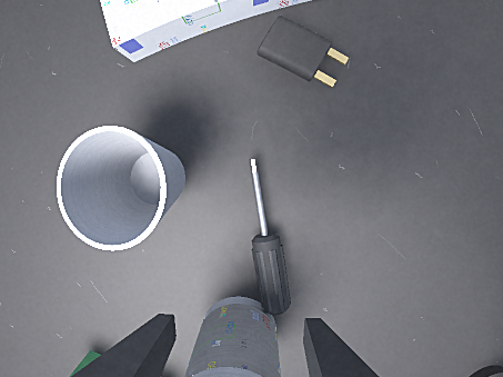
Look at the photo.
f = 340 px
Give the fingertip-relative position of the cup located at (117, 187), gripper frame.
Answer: Roughly 0.099 m to the left, 0.056 m up and 0.106 m forward.
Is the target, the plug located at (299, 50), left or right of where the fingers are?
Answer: I'm going with right.
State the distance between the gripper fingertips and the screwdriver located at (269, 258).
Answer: 0.113 m in a straight line.
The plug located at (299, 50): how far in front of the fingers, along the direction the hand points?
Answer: Around 0.116 m to go.
